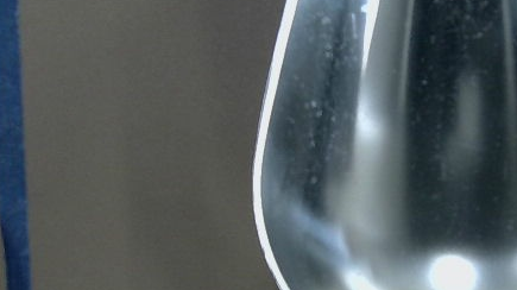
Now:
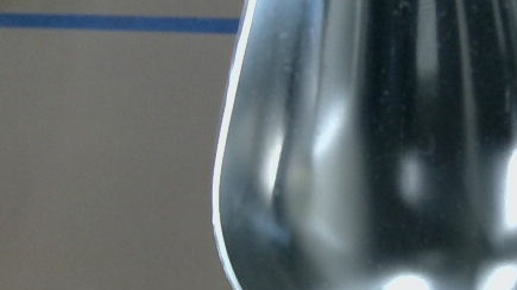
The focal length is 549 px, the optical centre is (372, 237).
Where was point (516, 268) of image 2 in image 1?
moved
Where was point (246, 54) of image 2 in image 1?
moved
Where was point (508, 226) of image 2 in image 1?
moved
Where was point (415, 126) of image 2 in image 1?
moved
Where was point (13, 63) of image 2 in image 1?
out of view
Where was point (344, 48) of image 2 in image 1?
moved
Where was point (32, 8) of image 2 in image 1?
out of view
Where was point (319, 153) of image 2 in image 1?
moved
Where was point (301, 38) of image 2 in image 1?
moved
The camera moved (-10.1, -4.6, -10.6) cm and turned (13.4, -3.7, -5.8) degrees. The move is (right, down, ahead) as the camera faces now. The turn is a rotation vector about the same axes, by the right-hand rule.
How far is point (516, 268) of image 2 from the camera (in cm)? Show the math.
In image 1: it moved, so can't triangulate
Depth ≈ 11.3 cm
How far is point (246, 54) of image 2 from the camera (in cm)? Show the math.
In image 1: it moved, so can't triangulate
Depth ≈ 10.7 cm
